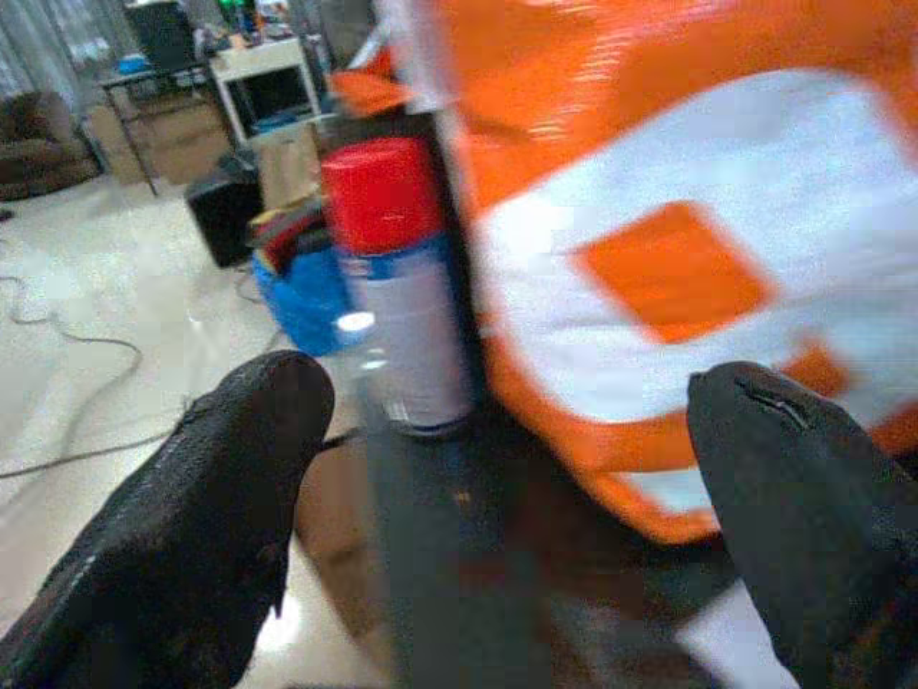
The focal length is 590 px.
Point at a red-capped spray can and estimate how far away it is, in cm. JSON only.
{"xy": [387, 216], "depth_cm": 33.1}
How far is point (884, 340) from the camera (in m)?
0.252
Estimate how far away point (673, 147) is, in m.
0.214
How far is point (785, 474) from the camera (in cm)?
7.2
